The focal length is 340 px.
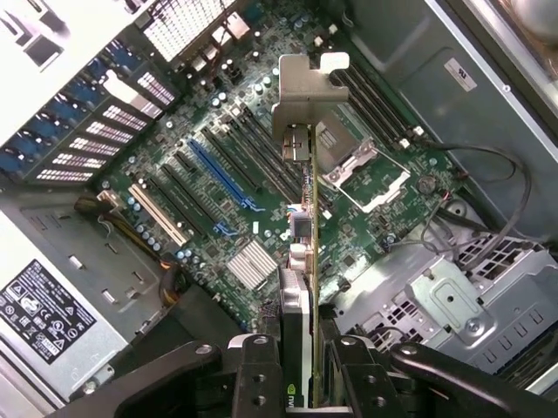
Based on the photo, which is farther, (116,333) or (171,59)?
(171,59)

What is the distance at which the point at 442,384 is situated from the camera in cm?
8.9

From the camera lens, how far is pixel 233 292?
0.398 m

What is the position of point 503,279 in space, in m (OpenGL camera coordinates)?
(0.213, -0.062, -0.322)

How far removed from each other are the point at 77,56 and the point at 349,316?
14.66 inches

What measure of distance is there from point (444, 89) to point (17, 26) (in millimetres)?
447

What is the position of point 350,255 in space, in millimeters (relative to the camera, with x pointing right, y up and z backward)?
(83, -49, -396)

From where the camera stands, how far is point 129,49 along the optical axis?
271 mm

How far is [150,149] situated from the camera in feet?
1.266

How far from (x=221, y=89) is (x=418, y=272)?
0.923ft

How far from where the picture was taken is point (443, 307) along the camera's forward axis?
1.050 ft

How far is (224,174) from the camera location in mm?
385

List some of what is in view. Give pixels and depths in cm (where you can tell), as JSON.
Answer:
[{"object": "motherboard", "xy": [262, 261], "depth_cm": 38.9}, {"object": "gpu", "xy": [300, 252]}]

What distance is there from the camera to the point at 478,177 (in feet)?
1.216

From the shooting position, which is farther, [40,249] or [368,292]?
[368,292]

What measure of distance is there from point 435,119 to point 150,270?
34.3cm

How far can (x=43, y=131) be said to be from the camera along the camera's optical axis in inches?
10.46

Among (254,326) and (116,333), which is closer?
(116,333)
